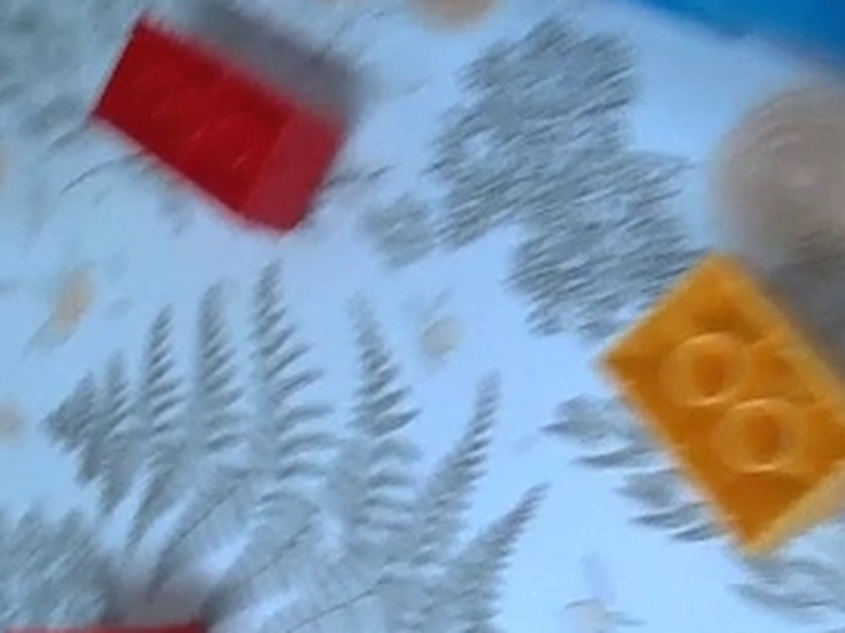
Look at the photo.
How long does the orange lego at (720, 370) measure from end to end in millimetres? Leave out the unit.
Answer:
49
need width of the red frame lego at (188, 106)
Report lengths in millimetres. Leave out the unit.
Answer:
32
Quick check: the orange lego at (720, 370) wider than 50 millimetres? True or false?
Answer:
False.
